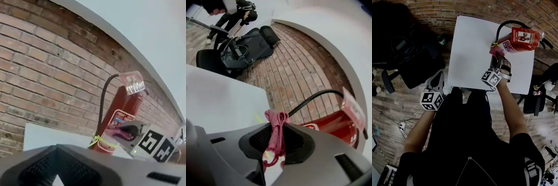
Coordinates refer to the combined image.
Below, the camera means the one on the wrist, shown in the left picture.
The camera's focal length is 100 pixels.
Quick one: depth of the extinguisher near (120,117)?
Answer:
approx. 46 cm
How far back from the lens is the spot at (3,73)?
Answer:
approx. 38 cm
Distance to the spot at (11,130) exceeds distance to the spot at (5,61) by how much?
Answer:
approx. 8 cm
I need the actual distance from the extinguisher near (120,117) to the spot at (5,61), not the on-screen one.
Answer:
approx. 63 cm
